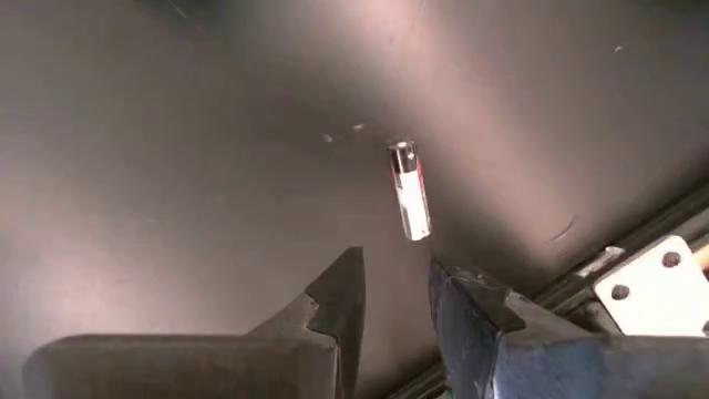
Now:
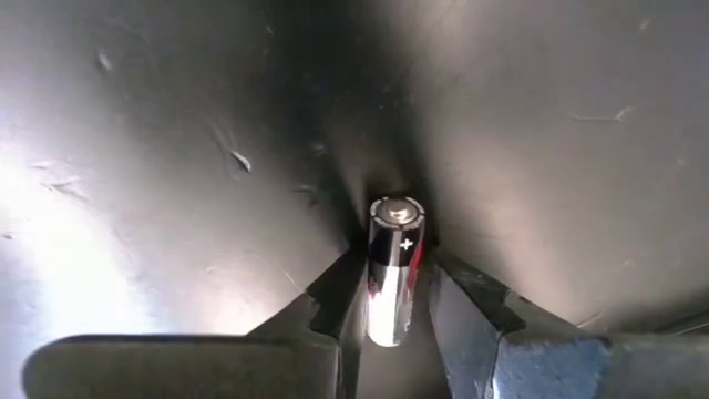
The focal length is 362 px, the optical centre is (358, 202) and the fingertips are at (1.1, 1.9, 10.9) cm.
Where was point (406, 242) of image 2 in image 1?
[410, 154]
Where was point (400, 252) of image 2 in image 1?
[408, 161]
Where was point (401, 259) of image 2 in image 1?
[410, 166]
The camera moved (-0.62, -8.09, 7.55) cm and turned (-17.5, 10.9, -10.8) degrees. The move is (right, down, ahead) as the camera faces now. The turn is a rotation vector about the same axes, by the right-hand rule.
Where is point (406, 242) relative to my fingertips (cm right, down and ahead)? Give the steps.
Same point in image 1: (410, 154)
Lens distortion: small
Corrected for the turn = (410, 154) rotated by (17.5, -10.9, 10.8) degrees = (362, 40)
Shift in y = 40 - 242 = -202 px
Pixels from centre = 40 - 202 = -162 px
Depth = (focal length · move down - pixels from centre · move ahead) / shift = (362 · (-8.09) - (-162) · 7.55) / (-202) = (-2928.58 - (-1223.1)) / (-202) = -1705.48 / (-202) = 8.4 cm
Right of the camera = (x - centre x) · depth / focal length = (406 - 358) · 8.4 / 362 = 1.1 cm
Down from the camera = (y - centre y) · depth / focal length = (242 - 202) · 8.4 / 362 = 0.9 cm
Offset = (right, down, depth) - fingertips = (1.1, 0.9, 8.4) - (1.1, 1.9, 10.9) = (0.0, -1.0, -2.5) cm
Is that point where the fingertips would close? maybe
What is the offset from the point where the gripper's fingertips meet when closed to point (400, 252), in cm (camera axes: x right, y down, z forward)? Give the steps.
Same point in image 1: (408, 161)
Lens distortion: small
Corrected for the turn = (408, 161) rotated by (17.5, -10.9, 10.8) degrees = (358, 47)
Shift in y = 47 - 252 = -205 px
Pixels from centre = 47 - 202 = -155 px
Depth = (focal length · move down - pixels from centre · move ahead) / shift = (362 · (-8.09) - (-155) · 7.55) / (-205) = (-2928.58 - (-1170.25)) / (-205) = -1758.33 / (-205) = 8.6 cm
Right of the camera = (x - centre x) · depth / focal length = (400 - 358) · 8.6 / 362 = 1.0 cm
Down from the camera = (y - centre y) · depth / focal length = (252 - 202) · 8.6 / 362 = 1.2 cm
Offset = (right, down, depth) - fingertips = (1.0, 1.2, 8.6) - (1.1, 1.9, 10.9) = (-0.1, -0.7, -2.3) cm
Is that point where the fingertips would close? maybe
